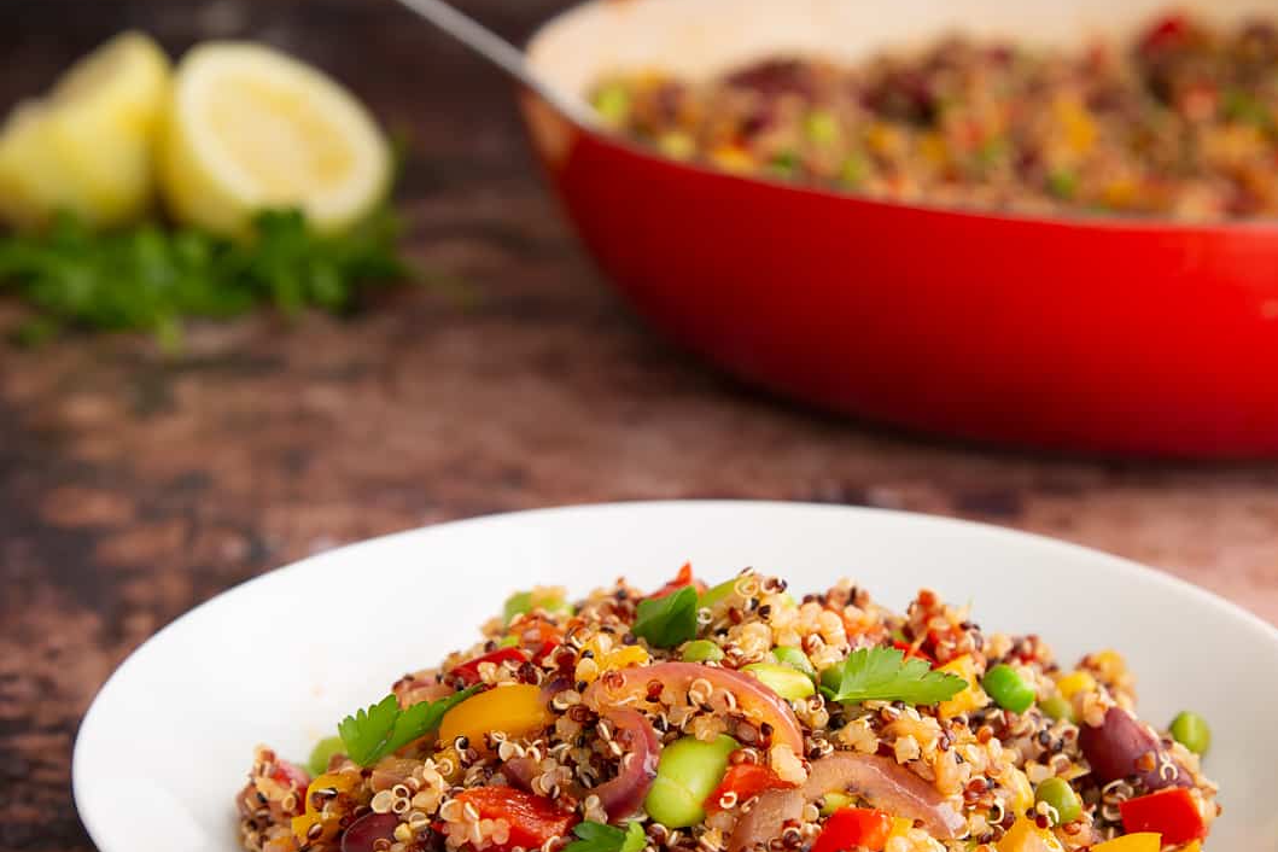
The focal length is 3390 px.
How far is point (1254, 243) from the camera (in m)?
0.735
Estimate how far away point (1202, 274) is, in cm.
74.2
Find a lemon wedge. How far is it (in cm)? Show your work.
Location: (268, 143)
Opposite edges: (170, 116), (389, 175)
Size in the image = sqrt((389 - 170)^2 + (175 - 116)^2) = 227 px
True size ≈ 6.7 cm
Distance from the camera = focal length * true size / size in the image = 3390 * 6.7 / 227 = 100.1 cm
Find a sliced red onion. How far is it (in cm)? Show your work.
Location: (845, 783)
Opposite edges: (741, 811), (951, 805)
Size in the image = sqrt((951 - 741)^2 + (811 - 805)^2) = 210 px
True size ≈ 3.4 cm
Distance from the camera = focal length * true size / size in the image = 3390 * 3.4 / 210 = 54.9 cm
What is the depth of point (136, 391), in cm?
89.8
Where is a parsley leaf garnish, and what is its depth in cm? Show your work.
Location: (888, 678)
Opposite edges: (820, 675), (969, 686)
Size in the image = sqrt((969 - 820)^2 + (686 - 675)^2) = 149 px
True size ≈ 2.5 cm
Distance from the camera = focal length * true size / size in the image = 3390 * 2.5 / 149 = 56.9 cm
